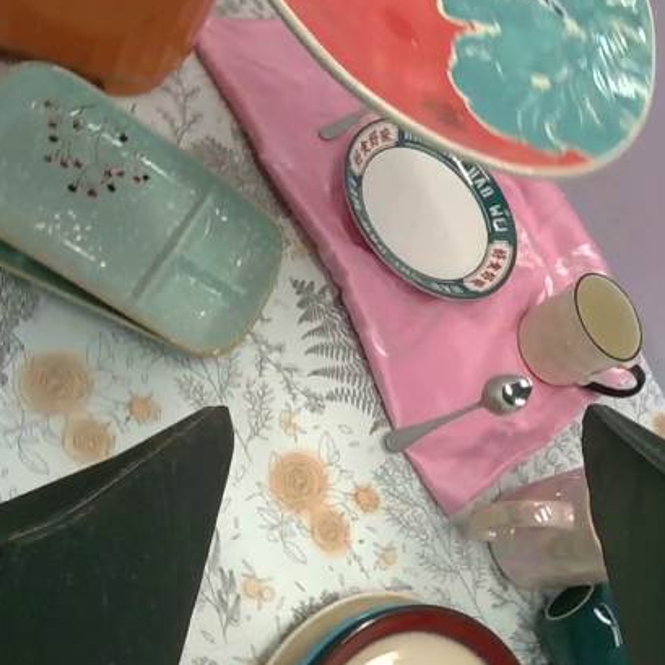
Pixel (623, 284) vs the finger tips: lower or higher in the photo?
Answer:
Higher
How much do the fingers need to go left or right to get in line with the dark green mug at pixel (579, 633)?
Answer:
127 millimeters to the right
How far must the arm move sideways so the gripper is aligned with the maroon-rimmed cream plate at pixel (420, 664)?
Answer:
7 millimeters to the right
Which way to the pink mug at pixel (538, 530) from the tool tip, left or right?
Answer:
Right
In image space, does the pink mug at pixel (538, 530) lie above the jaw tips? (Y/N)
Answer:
N
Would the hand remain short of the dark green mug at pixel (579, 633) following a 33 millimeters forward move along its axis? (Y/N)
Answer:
Y
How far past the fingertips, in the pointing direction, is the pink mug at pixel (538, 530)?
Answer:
111 millimeters
